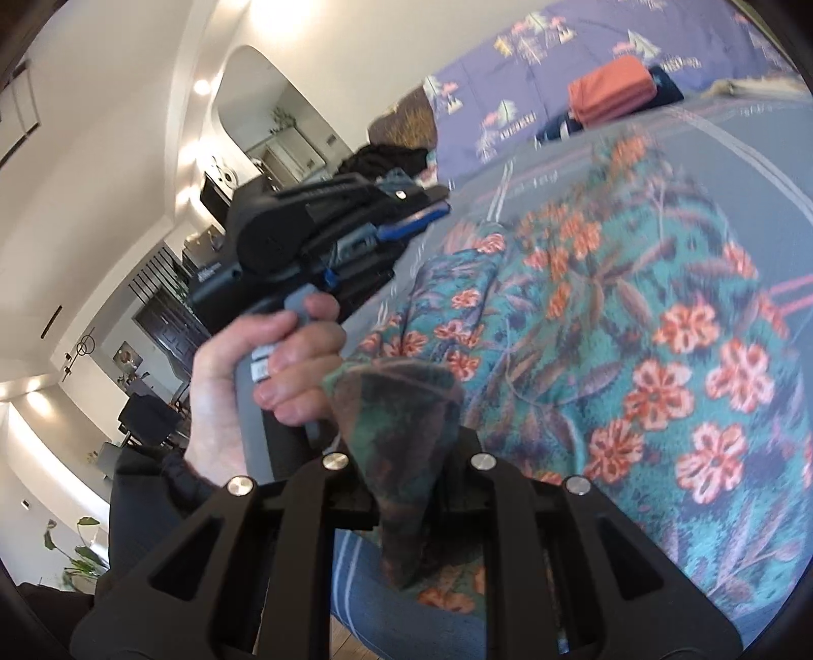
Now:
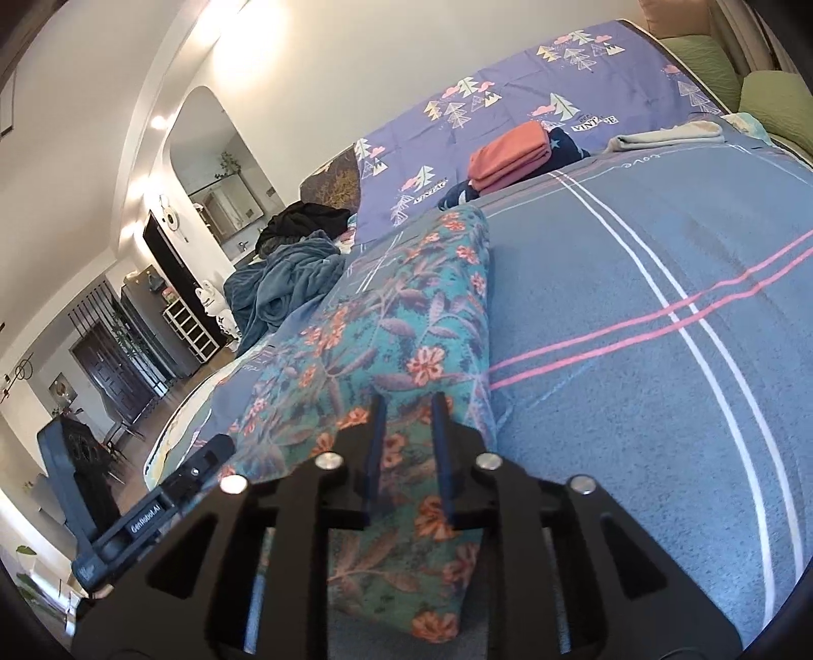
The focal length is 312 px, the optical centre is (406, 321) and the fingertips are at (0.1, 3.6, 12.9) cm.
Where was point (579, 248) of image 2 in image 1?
[751, 191]
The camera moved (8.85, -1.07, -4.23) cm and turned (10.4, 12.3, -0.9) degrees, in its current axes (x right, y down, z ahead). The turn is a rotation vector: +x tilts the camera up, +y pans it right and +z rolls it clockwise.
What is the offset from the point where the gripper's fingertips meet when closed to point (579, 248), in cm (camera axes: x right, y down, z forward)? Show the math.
Match in image 1: (751, 191)
Lens distortion: too large to triangulate
Depth by eye ≈ 19.5 cm
Right of the camera ≈ 12.4 cm
Down from the camera ≈ -5.3 cm
From the fingertips = (right, down, depth) - fingertips = (12.4, -5.3, 19.5) - (0.1, 3.6, 12.9) = (12.3, -8.9, 6.6) cm
Between the fingers? no
